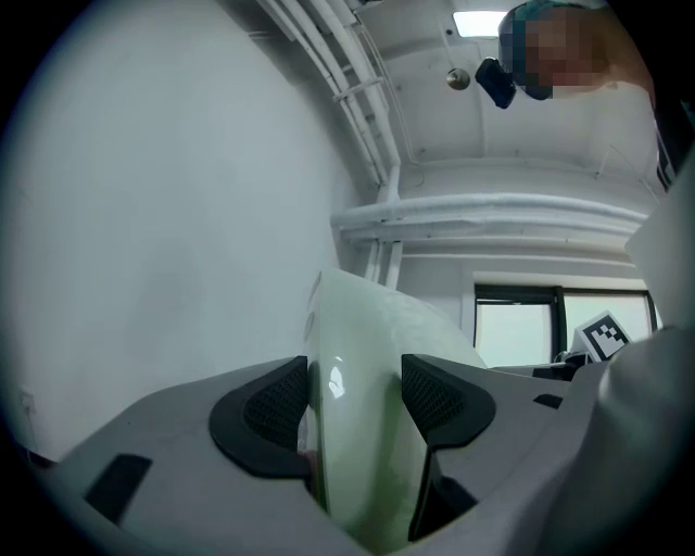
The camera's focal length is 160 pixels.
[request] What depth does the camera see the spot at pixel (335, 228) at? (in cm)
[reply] 137.7 cm.
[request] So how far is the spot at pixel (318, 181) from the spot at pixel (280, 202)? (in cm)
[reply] 42.9 cm.
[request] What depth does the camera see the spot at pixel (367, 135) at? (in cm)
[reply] 113.3 cm.
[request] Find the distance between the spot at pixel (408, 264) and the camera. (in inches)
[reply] 55.7 in.
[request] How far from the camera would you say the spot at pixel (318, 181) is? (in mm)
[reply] 1158 mm.
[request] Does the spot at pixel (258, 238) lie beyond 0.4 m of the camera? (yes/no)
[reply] Yes.
